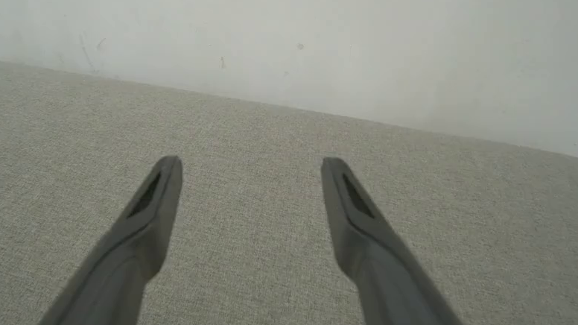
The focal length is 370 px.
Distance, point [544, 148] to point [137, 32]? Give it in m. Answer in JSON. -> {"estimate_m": 0.680}
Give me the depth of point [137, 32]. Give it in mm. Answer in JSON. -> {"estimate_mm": 581}
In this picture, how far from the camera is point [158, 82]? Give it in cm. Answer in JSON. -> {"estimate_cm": 63.8}
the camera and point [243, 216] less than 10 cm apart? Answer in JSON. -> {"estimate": false}
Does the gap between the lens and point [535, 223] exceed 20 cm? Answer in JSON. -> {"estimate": true}
